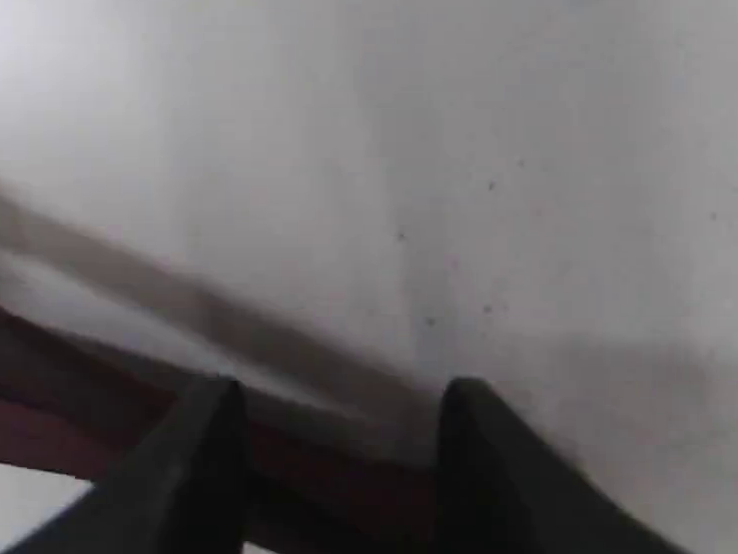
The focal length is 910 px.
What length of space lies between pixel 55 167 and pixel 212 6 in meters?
0.041

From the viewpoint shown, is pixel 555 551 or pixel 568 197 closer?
pixel 555 551

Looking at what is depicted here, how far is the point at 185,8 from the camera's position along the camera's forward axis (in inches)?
5.15

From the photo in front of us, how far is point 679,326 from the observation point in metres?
0.125

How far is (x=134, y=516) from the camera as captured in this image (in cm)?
8.0

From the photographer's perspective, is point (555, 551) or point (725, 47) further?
point (725, 47)

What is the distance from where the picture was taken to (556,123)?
0.120 metres

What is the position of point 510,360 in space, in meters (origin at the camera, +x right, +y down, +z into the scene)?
(0.020, 0.012, 0.132)

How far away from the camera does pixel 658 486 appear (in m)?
0.132

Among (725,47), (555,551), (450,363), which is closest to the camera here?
(555,551)

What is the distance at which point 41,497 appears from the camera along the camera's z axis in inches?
7.10

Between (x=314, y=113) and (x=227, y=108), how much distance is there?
0.014 metres

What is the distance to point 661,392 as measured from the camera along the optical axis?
128 millimetres

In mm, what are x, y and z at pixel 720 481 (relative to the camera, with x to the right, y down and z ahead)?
(48, 28, 129)

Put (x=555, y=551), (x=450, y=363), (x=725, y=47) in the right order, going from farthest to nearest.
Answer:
(x=450, y=363) > (x=725, y=47) > (x=555, y=551)

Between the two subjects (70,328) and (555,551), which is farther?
(70,328)

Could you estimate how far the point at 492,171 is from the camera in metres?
0.125

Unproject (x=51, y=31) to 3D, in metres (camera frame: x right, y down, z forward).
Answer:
(-0.050, -0.039, 0.140)

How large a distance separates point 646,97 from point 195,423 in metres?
0.068

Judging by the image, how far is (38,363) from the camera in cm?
14.2

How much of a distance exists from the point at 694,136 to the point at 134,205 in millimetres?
84

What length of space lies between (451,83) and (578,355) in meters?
0.042
